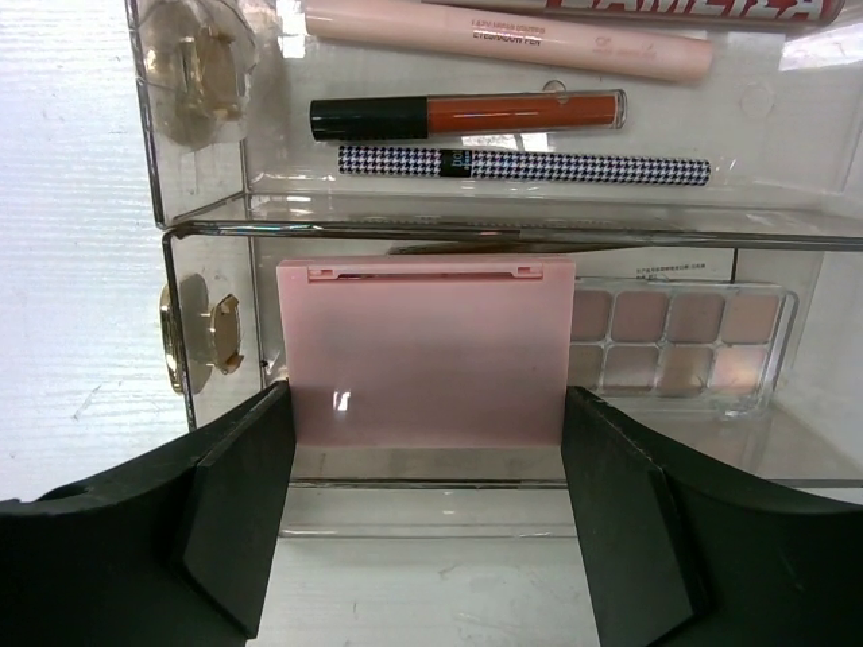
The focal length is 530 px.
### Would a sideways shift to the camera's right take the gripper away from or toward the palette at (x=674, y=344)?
toward

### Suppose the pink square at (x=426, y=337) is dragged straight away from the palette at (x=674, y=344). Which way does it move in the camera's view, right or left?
left

